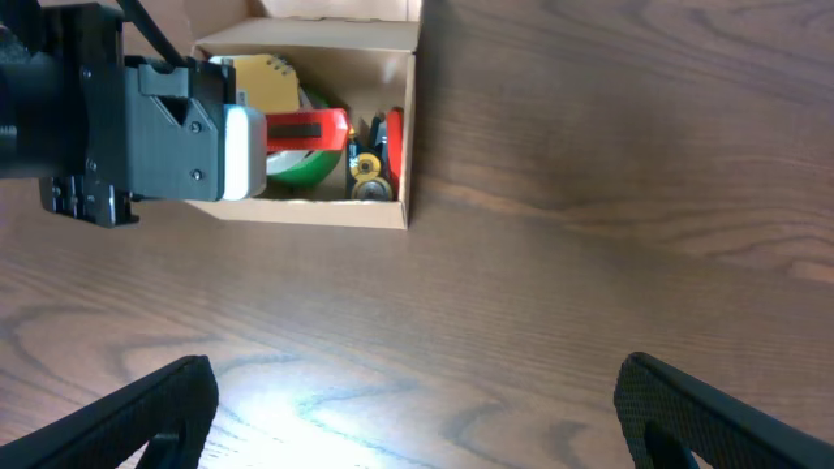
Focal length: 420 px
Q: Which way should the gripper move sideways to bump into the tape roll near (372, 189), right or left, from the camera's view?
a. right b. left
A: b. left
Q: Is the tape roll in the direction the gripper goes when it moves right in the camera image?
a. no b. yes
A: a. no
